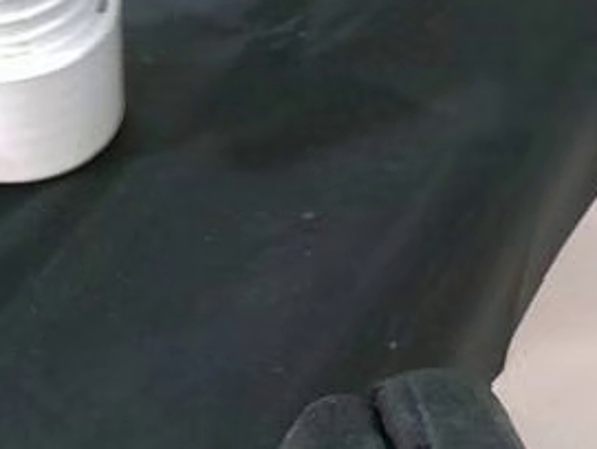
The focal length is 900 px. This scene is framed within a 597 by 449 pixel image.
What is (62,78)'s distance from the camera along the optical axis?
0.734ft

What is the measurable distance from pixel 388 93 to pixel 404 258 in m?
0.07

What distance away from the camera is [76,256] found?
9.39 inches

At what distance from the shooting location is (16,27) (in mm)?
208

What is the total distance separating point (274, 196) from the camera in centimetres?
26.2

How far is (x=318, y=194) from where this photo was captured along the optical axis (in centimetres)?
26.6

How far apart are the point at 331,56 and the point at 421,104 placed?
35mm

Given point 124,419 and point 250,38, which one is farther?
point 250,38

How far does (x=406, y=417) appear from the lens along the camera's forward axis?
81 mm

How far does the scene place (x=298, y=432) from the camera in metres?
0.09

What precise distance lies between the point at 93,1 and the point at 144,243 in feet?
0.21

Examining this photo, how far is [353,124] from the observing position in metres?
0.29

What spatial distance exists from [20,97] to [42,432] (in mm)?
81

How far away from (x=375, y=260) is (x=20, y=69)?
105mm

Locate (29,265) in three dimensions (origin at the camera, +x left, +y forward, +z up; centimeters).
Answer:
(7.0, 23.5, -1.1)

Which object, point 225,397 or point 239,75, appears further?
point 239,75

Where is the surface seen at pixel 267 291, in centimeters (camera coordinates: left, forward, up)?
(0.8, 24.0, -1.9)

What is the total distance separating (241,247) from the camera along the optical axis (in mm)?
249

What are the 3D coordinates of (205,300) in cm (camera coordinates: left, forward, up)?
(2.4, 23.6, -2.1)

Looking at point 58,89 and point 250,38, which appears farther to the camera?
point 250,38

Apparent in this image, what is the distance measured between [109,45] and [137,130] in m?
0.04
